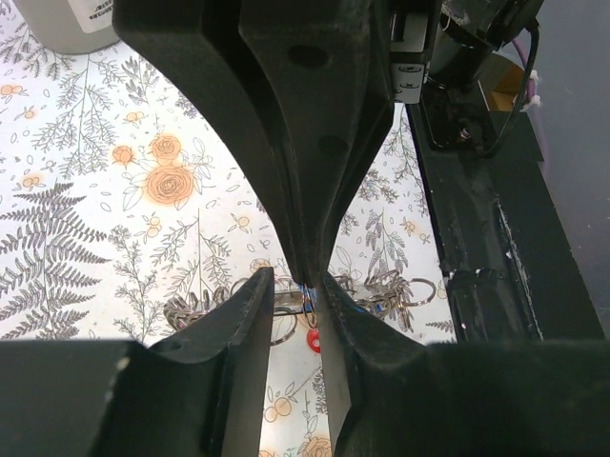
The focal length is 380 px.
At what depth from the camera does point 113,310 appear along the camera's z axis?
288 mm

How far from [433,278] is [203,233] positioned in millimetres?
198

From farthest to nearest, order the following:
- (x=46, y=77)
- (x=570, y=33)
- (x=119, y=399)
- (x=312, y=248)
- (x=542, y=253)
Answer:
1. (x=570, y=33)
2. (x=46, y=77)
3. (x=542, y=253)
4. (x=312, y=248)
5. (x=119, y=399)

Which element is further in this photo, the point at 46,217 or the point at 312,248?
the point at 46,217

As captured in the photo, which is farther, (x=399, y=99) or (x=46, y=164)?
(x=46, y=164)

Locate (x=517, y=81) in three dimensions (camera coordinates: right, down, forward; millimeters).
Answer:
(247, -170, 417)

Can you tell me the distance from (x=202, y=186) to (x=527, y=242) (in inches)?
11.71

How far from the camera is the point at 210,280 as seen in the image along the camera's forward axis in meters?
0.30

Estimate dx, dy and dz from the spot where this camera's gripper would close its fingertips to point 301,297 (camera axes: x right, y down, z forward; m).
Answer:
(0.005, 0.035, 0.151)

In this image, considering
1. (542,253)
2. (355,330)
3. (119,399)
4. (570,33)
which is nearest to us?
(119,399)

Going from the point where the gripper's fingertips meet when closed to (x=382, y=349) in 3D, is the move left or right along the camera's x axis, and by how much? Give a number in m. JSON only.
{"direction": "right", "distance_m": 0.018}

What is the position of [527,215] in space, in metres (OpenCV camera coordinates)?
(0.215, -0.015, 0.346)

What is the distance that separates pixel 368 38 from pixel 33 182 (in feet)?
1.19

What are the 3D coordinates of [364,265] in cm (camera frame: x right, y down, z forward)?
(5.7, 2.8, 31.6)

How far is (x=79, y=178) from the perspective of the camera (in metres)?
0.33

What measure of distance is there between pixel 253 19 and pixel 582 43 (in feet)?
1.85

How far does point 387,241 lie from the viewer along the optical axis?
0.33 metres

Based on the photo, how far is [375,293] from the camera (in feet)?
1.00

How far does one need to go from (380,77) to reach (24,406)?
10.4 cm

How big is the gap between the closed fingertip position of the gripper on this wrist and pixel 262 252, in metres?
0.17

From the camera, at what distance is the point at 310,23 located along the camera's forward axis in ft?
0.20

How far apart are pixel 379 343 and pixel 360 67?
55mm

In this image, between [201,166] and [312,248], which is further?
[201,166]

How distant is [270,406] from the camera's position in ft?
0.88

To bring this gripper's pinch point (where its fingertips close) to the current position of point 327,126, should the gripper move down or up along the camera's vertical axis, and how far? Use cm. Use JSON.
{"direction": "up", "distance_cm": 4.4}

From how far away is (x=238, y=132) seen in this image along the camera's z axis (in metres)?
0.10

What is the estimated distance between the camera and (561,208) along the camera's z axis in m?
0.35
